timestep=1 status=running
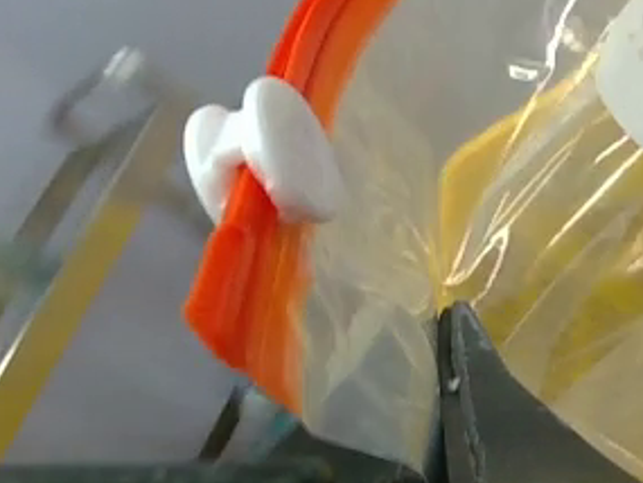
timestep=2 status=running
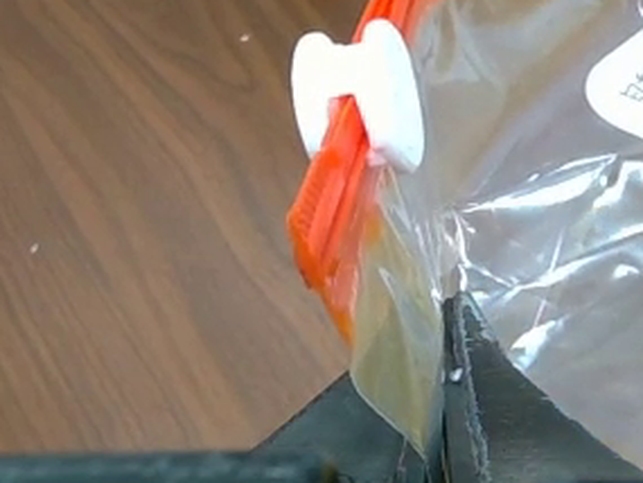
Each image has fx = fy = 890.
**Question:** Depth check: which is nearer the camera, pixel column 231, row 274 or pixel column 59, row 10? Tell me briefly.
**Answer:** Closer: pixel column 231, row 274

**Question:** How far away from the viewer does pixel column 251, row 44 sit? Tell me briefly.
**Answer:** About 17.8 in from the camera.

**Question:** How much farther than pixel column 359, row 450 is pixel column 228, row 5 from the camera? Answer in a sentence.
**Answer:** I'd say 15.1 in.

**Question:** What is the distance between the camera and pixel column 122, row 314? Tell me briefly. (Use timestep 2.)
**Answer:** 15.5 in, roughly.

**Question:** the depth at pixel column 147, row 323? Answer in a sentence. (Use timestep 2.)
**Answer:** It's about 15.3 in away.

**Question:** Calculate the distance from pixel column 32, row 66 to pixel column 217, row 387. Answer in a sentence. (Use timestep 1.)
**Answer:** I get 16.1 in.

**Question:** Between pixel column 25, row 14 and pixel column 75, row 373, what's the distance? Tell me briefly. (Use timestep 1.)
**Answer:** Roughly 14.5 in.

